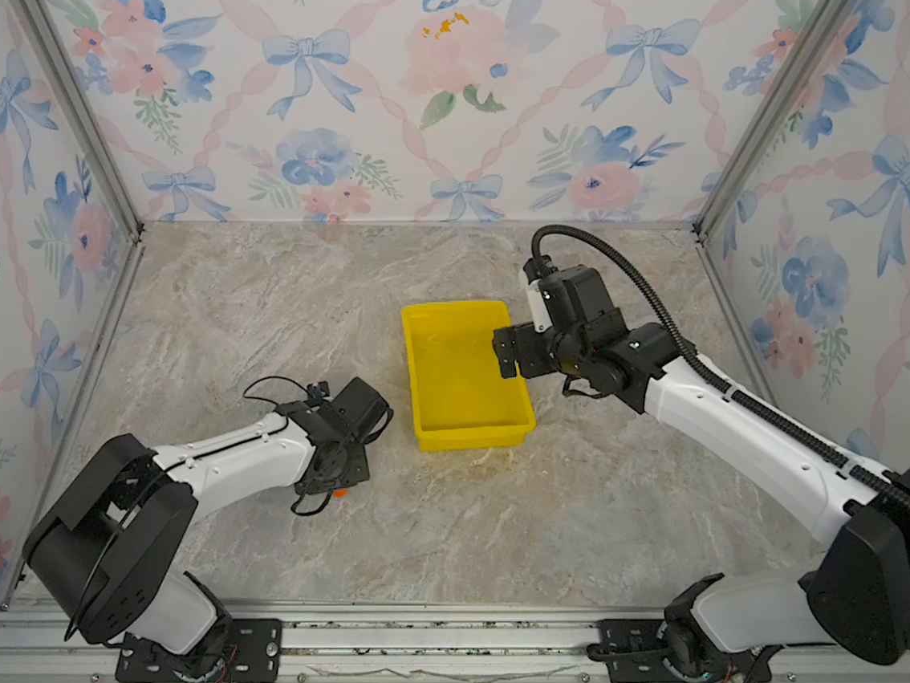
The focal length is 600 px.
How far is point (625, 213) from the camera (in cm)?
124.3
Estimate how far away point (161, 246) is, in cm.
119.8
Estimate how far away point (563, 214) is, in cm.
124.6
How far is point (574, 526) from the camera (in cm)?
86.0
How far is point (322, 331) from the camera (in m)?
1.066
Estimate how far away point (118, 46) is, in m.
0.964
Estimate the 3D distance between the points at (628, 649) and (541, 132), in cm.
81.6
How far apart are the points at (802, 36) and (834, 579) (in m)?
0.844
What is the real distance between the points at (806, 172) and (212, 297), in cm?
103.5
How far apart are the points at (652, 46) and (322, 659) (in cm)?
102.3
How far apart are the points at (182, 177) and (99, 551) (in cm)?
85.0
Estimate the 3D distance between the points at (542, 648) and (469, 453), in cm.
26.9
